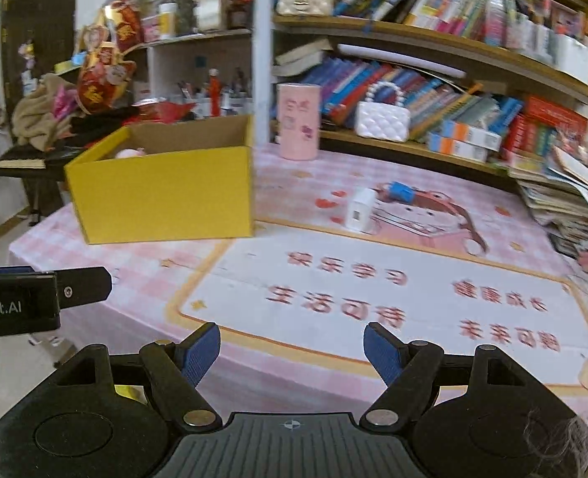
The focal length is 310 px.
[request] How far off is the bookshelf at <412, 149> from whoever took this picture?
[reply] Roughly 66.8 centimetres.
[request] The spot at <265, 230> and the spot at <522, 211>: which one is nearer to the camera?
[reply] The spot at <265, 230>.
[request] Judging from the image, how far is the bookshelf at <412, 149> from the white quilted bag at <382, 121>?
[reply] Roughly 9.6 centimetres.
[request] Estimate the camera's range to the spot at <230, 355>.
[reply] Roughly 23.9 centimetres.
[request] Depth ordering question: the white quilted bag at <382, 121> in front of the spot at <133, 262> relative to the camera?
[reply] No.
